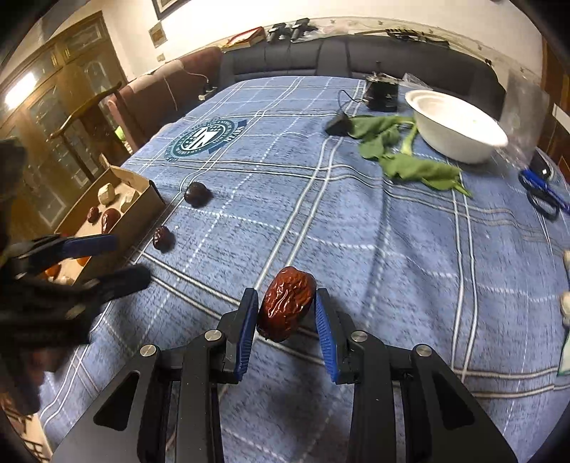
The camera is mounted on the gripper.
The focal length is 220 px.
[INFO] distance camera to the wrinkled red date: 10.9 cm.
[INFO] true width of the wrinkled red date: 2.5 cm.
[INFO] the bench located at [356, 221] / the wrinkled red date located at [286, 303] distance: 9.6 cm.
